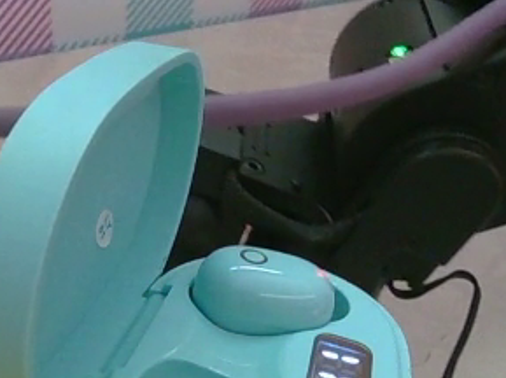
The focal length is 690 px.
Please report the distance between the lens and the blue earbud. Round it. Write numbers in words. Ten centimetres.
Report the depth value at the lid. Round it. Write numbers in words. Nine centimetres.
In the real world, how long is the blue earbud? Round it. Write numbers in words. Two centimetres.
